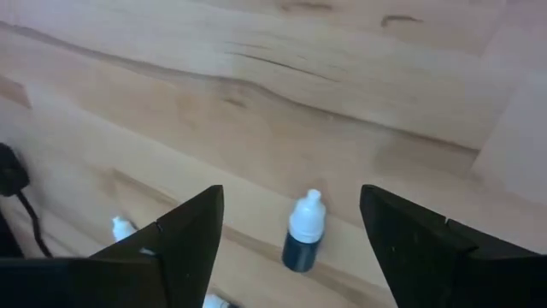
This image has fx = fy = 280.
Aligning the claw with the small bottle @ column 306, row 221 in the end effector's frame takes 6 mm to the right and 22 mm down.
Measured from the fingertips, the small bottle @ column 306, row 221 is 30 mm away.
